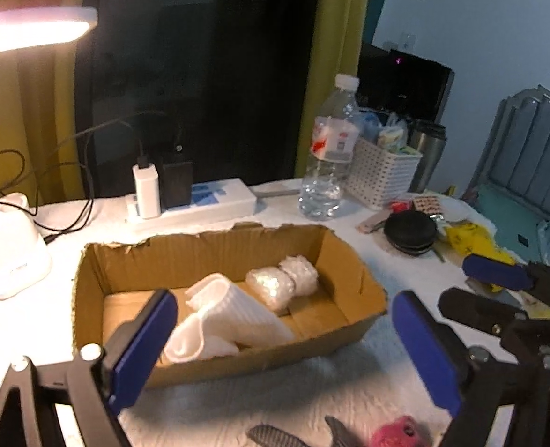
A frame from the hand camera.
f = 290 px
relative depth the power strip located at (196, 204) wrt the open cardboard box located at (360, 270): 11cm
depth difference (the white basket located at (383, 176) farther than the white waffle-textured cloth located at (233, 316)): 29cm
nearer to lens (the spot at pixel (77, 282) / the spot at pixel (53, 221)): the spot at pixel (77, 282)
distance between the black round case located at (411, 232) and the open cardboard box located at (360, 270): 17cm
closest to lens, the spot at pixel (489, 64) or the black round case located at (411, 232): the black round case located at (411, 232)
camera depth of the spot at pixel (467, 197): 174cm
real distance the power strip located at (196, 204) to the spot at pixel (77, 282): 22cm
